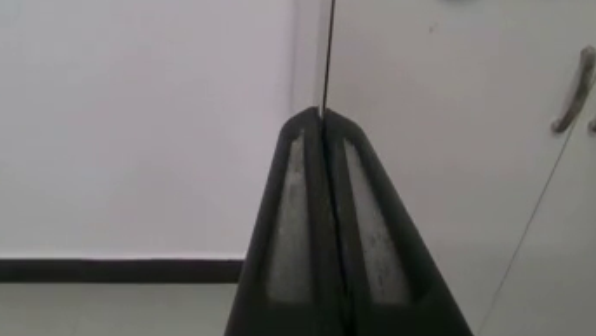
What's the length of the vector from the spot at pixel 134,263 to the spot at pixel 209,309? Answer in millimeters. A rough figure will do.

169 millimetres

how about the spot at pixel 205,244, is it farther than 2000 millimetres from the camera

Nope

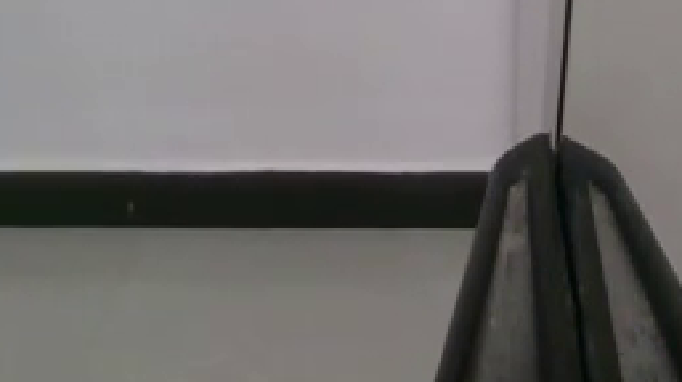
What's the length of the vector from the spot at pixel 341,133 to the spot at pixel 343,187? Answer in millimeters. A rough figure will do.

60 millimetres

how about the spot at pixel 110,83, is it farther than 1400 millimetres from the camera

Nope

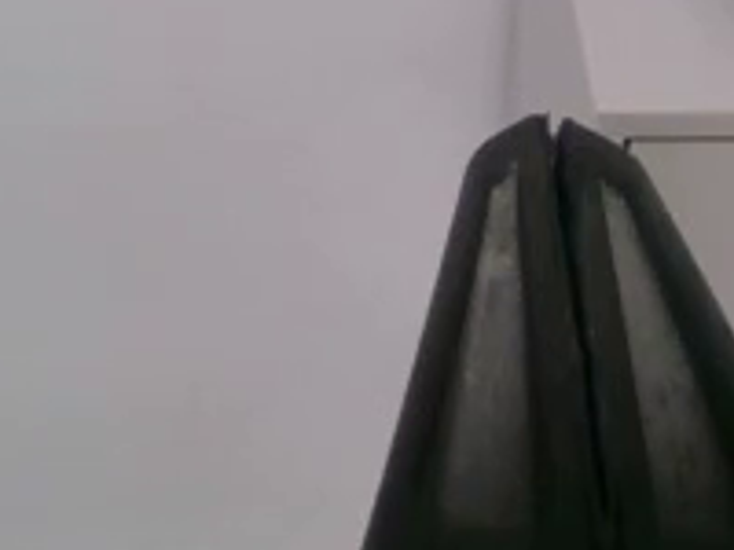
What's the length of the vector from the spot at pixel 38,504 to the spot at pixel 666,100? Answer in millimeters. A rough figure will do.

728 millimetres

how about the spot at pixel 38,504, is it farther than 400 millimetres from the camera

Yep

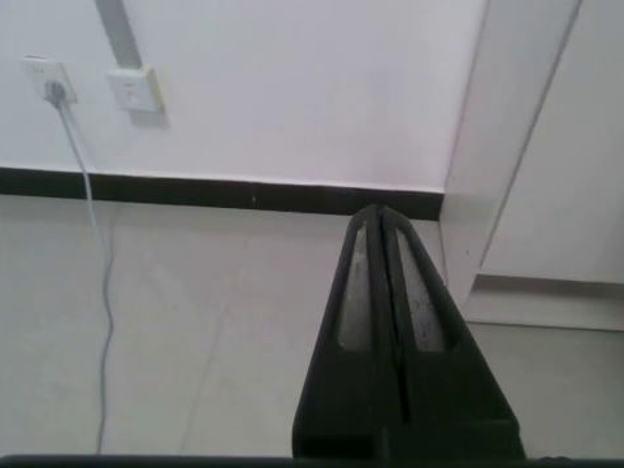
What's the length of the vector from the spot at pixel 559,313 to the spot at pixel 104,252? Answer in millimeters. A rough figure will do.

873 millimetres

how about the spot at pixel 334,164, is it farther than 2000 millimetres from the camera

Nope

